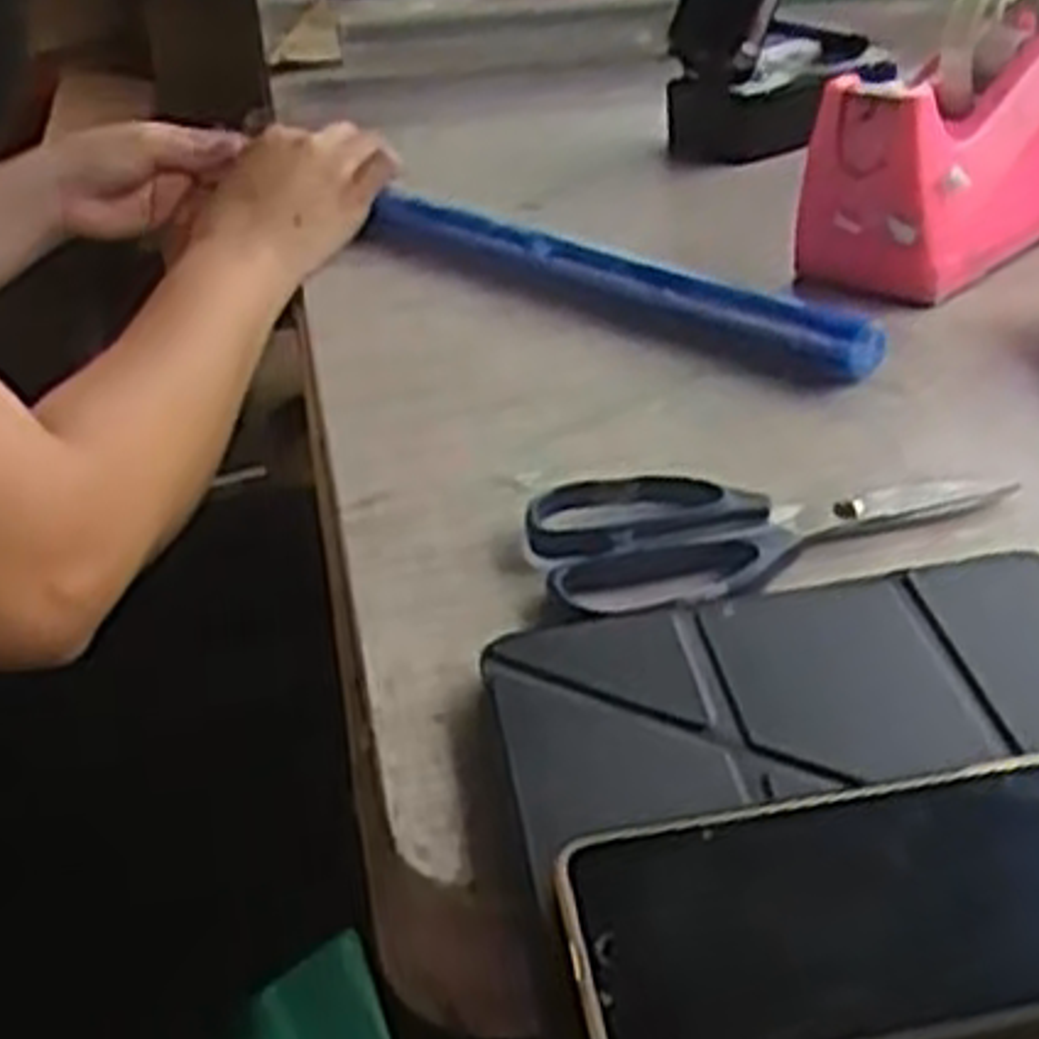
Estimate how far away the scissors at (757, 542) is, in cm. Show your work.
Edges: (556, 602), (1018, 482)
Actual span parallel to the image plane ≈ 16.6 cm
Apparent span = √((1018 − 556)² + (602 − 482)²) = 477 px
Focal length ≈ 1650 px
Distance = focal length × actual span / apparent span = 1650 × 16.6 / 477 = 57.4 cm
